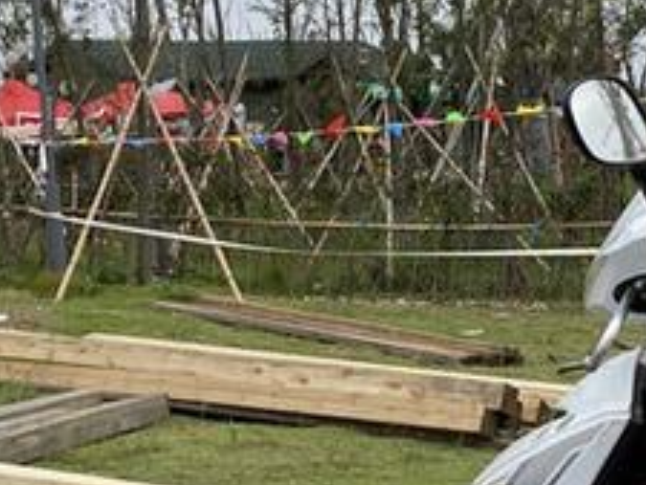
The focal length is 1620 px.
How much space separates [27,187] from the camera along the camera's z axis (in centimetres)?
1768

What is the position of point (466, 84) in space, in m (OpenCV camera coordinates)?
(1.81, -2.01, 20.88)

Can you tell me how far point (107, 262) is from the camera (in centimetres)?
1719

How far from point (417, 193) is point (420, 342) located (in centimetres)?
519

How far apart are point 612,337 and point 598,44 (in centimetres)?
1966

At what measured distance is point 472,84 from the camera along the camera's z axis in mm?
19589

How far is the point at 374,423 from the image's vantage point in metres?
8.56

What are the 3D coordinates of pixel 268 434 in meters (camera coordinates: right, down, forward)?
(-0.29, 1.01, 8.56)

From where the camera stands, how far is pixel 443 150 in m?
16.6

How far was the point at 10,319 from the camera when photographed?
511 inches

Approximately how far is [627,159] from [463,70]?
18.6 m

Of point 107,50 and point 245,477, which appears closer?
point 245,477

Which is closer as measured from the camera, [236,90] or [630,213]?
[630,213]

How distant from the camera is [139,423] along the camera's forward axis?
8697 millimetres

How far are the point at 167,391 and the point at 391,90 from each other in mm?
9670

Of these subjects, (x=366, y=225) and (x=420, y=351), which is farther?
(x=366, y=225)

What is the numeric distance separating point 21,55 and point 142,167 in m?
12.4

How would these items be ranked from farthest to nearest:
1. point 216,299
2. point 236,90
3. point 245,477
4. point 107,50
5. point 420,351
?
point 107,50 → point 236,90 → point 216,299 → point 420,351 → point 245,477

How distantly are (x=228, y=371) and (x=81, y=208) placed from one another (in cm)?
915

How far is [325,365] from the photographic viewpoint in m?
8.87

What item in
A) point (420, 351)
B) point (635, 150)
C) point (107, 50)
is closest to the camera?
point (635, 150)

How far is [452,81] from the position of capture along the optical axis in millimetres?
20500

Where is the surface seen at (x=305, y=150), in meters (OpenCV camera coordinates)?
(-0.20, -1.04, 18.42)
